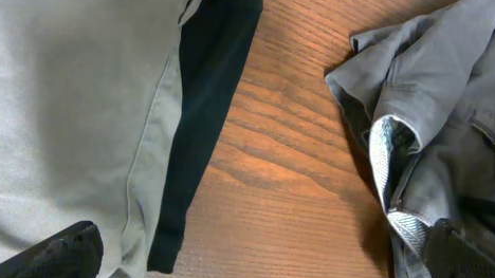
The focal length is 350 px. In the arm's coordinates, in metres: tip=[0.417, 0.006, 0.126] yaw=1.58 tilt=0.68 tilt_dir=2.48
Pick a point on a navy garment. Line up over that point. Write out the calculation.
Navy garment: pixel (218, 31)
Spot straight below the gripper: (170, 183)
Offset right in the picture ≈ 0.027 m
Offset up in the picture ≈ 0.095 m
Picture right, in the arm's axes = (cos(yaw), sin(yaw)) = (cos(1.58), sin(1.58)) = (-0.009, 1.000)
Picture up, in the arm's axes = (-sin(yaw), cos(yaw)) = (-1.000, -0.009)
Move = offset right * picture right + offset up * picture up = 0.027 * (-0.009, 1.000) + 0.095 * (-1.000, -0.009) = (-0.095, 0.026) m
Target = tip + move = (0.417, 0.006) + (-0.095, 0.026) = (0.322, 0.032) m
Length of the move = sqrt((-0.095)^2 + 0.026^2) = 0.098 m
Lined up already (within 0.02 m)? 0.098 >= 0.02, so no
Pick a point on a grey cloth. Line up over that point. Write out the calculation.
Grey cloth: pixel (446, 93)
Spot straight below the gripper: (170, 183)
Offset right in the picture ≈ 0.174 m
Offset up in the picture ≈ 0.058 m
Picture right, in the arm's axes = (cos(yaw), sin(yaw)) = (cos(1.58), sin(1.58)) = (-0.009, 1.000)
Picture up, in the arm's axes = (-sin(yaw), cos(yaw)) = (-1.000, -0.009)
Move = offset right * picture right + offset up * picture up = 0.174 * (-0.009, 1.000) + 0.058 * (-1.000, -0.009) = (-0.060, 0.173) m
Target = tip + move = (0.417, 0.006) + (-0.060, 0.173) = (0.357, 0.179) m
Length of the move = sqrt((-0.060)^2 + 0.173^2) = 0.183 m
Lined up already (within 0.02 m)? 0.183 >= 0.02, so no
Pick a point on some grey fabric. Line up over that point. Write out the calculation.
Grey fabric: pixel (56, 10)
Spot straight below the gripper: (170, 183)
Offset right in the picture ≈ -0.062 m
Offset up in the picture ≈ 0.091 m
Picture right, in the arm's axes = (cos(yaw), sin(yaw)) = (cos(1.58), sin(1.58)) = (-0.009, 1.000)
Picture up, in the arm's axes = (-sin(yaw), cos(yaw)) = (-1.000, -0.009)
Move = offset right * picture right + offset up * picture up = -0.062 * (-0.009, 1.000) + 0.091 * (-1.000, -0.009) = (-0.090, -0.063) m
Target = tip + move = (0.417, 0.006) + (-0.090, -0.063) = (0.327, -0.057) m
Length of the move = sqrt((-0.090)^2 + (-0.063)^2) = 0.110 m
Lined up already (within 0.02 m)? 0.110 >= 0.02, so no
